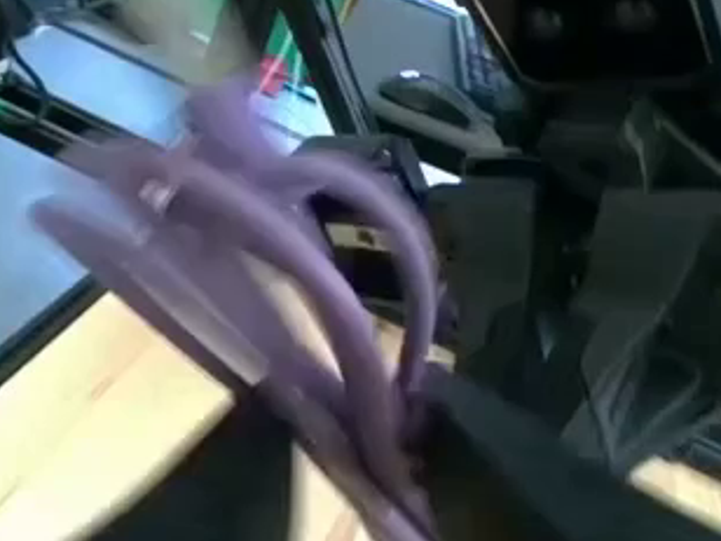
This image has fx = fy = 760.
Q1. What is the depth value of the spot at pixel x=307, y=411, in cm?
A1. 10.1 cm.

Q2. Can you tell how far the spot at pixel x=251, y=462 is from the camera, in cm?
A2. 7.4 cm.

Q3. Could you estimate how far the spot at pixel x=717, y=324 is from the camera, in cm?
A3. 16.2 cm.

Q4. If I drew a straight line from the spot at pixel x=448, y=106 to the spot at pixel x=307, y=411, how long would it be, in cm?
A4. 87.3 cm.

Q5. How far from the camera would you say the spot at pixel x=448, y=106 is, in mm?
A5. 939 mm.

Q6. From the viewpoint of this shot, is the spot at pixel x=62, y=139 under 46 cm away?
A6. Nope.

